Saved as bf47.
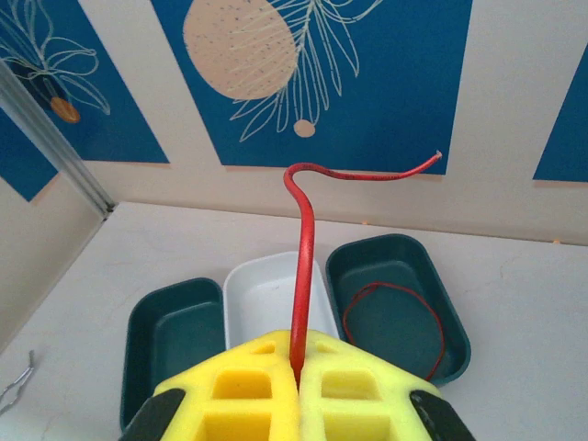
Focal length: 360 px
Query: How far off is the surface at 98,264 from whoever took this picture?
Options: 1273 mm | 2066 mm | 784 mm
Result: 784 mm
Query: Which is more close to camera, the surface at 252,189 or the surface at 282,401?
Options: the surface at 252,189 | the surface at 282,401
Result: the surface at 282,401
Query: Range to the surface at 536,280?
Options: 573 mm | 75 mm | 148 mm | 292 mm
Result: 573 mm
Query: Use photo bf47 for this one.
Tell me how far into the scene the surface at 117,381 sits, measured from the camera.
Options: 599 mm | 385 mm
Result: 599 mm
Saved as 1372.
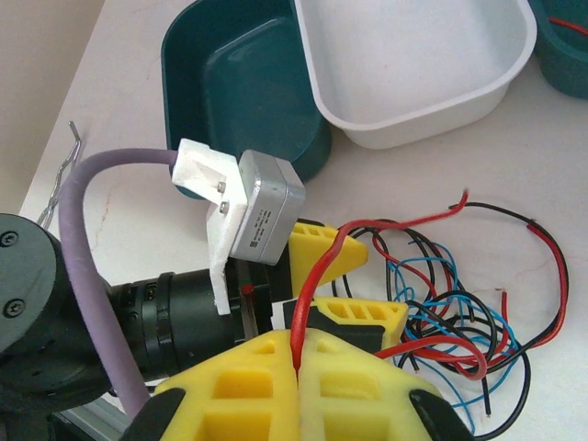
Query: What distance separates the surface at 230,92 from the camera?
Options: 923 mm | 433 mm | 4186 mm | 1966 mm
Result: 433 mm
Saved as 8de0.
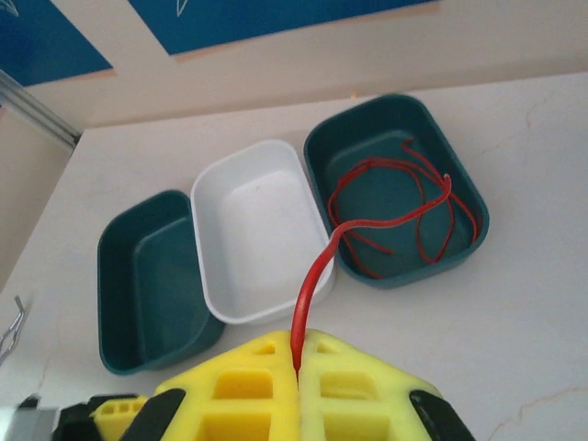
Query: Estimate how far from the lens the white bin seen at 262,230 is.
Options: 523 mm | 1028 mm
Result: 523 mm
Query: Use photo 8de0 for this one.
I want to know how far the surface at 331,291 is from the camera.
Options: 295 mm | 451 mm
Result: 451 mm
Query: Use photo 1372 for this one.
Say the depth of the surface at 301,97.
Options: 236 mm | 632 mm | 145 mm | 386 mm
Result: 386 mm
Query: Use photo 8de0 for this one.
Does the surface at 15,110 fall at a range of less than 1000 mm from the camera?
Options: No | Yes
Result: Yes
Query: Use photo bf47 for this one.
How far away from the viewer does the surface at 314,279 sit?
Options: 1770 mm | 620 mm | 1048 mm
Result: 620 mm
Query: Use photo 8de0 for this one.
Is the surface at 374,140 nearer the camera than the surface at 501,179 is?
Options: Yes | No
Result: No
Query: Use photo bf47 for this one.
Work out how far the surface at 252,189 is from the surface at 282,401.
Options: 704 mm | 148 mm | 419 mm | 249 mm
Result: 704 mm
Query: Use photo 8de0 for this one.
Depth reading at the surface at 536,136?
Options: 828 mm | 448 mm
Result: 448 mm
